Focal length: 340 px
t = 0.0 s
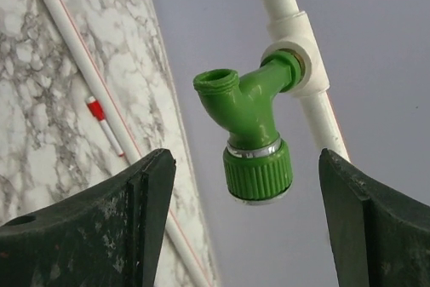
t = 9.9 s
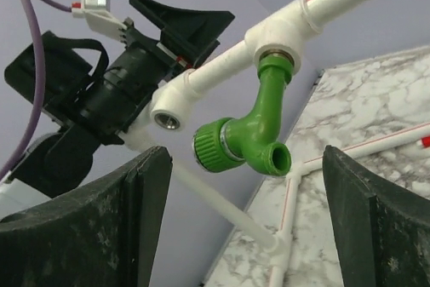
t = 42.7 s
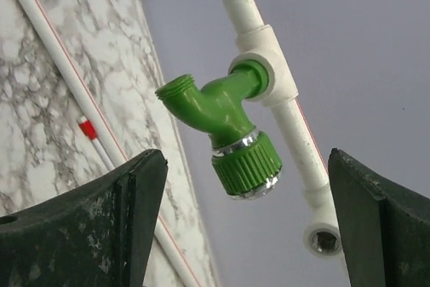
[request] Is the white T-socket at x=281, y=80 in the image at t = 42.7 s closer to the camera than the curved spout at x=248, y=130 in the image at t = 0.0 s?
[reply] no
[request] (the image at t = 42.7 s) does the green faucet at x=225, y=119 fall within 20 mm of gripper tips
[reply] no
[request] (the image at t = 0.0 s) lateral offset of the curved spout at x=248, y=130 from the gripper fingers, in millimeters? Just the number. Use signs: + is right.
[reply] 1
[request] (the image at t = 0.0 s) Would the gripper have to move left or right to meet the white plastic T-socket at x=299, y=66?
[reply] right
